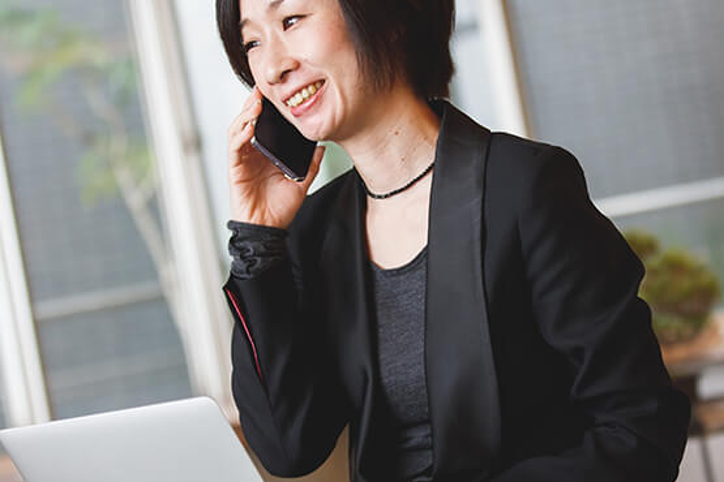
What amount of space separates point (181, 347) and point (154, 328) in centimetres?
12

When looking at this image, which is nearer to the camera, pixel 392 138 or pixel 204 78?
pixel 392 138

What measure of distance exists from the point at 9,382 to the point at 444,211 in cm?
303

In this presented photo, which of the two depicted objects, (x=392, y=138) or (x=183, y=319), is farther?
(x=183, y=319)

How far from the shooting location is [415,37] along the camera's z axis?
1446 millimetres

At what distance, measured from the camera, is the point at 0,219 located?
414 centimetres

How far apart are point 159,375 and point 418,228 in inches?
128

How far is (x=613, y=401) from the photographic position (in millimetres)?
1325

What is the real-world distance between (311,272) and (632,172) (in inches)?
113

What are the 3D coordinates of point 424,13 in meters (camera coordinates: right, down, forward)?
(0.07, -0.25, 1.44)

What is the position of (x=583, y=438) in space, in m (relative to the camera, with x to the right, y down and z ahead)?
(0.23, 0.20, 1.34)

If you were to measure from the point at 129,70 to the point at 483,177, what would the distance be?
3.44 metres

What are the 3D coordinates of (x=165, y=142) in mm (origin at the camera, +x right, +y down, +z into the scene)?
(-688, -346, 4654)

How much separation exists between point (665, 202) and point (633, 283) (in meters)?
2.97

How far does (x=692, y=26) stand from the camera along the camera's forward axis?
4.16 m

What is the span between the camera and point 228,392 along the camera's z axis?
4.43 metres

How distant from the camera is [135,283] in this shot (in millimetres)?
4574

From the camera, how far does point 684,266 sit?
10.6 ft

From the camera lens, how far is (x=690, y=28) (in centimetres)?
416

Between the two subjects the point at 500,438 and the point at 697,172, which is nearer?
the point at 500,438

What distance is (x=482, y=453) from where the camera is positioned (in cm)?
135
